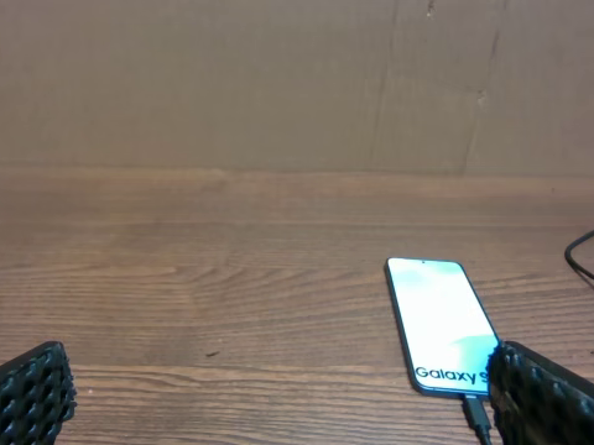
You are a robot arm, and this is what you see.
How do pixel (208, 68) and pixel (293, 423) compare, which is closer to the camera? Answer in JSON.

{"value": "pixel (293, 423)"}

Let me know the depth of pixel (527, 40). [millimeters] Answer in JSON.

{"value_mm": 567}

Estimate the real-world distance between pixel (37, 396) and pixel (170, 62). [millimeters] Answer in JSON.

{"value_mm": 549}

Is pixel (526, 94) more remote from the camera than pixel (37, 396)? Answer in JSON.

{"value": true}

